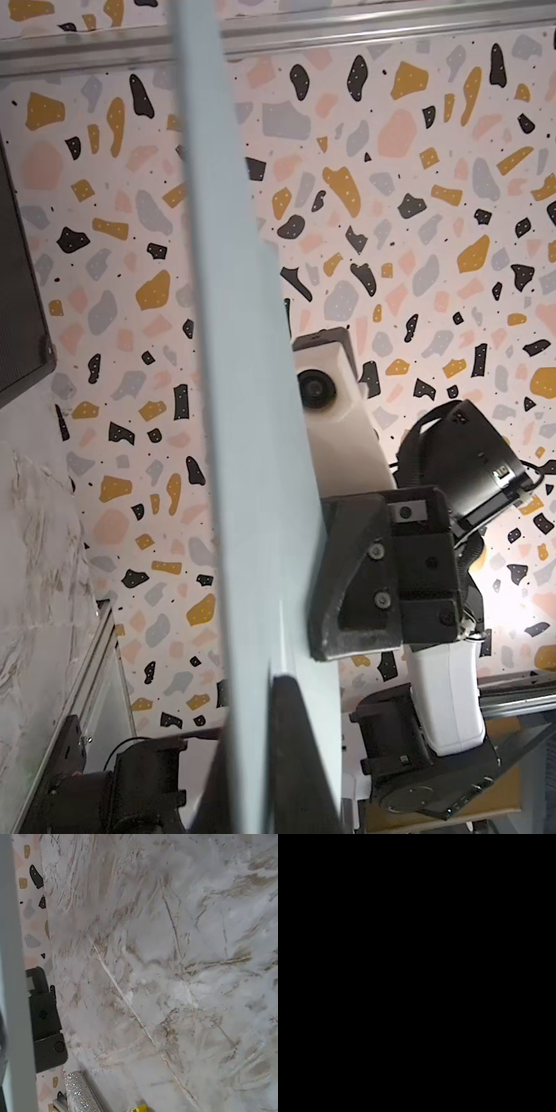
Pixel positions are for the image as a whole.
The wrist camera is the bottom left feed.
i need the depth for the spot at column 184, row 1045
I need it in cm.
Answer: Approximately 42.6 centimeters
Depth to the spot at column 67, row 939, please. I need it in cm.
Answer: Approximately 62.6 centimeters
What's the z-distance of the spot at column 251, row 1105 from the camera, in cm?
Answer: Approximately 36.7 centimeters
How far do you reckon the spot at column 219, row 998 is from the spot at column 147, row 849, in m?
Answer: Approximately 0.183 meters
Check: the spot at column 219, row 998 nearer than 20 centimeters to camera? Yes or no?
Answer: No
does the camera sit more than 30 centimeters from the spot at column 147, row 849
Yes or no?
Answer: Yes
